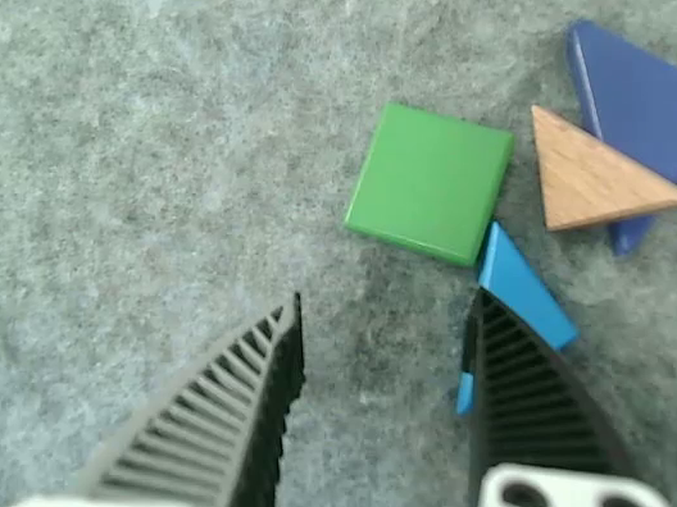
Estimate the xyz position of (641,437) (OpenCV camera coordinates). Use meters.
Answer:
(0.068, 0.041, 0.130)

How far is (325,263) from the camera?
0.14 metres

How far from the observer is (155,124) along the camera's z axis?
0.506 ft

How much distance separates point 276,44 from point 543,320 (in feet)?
0.32

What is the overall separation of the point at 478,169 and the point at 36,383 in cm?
11.8

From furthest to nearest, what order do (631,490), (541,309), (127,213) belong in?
1. (127,213)
2. (541,309)
3. (631,490)

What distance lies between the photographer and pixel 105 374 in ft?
0.47

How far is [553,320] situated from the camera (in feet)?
0.41

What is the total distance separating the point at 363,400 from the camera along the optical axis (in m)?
0.14

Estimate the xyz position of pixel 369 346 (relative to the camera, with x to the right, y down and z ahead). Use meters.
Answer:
(0.007, 0.022, 0.139)

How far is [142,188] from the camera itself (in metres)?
0.15

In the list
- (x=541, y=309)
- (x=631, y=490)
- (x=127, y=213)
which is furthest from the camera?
(x=127, y=213)

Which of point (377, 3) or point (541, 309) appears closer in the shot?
point (541, 309)

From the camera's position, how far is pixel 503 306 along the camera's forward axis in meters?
0.11

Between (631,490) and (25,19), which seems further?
(25,19)

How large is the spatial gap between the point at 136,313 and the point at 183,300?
1.2cm

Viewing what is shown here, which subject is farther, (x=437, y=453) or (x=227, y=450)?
(x=437, y=453)

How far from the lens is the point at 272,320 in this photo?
0.374 ft

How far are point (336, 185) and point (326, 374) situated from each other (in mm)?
47

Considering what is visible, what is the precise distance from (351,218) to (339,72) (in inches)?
1.65

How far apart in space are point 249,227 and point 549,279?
0.242ft

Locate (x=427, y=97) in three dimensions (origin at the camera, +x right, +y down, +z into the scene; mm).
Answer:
(23, -40, 148)

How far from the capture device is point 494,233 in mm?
129
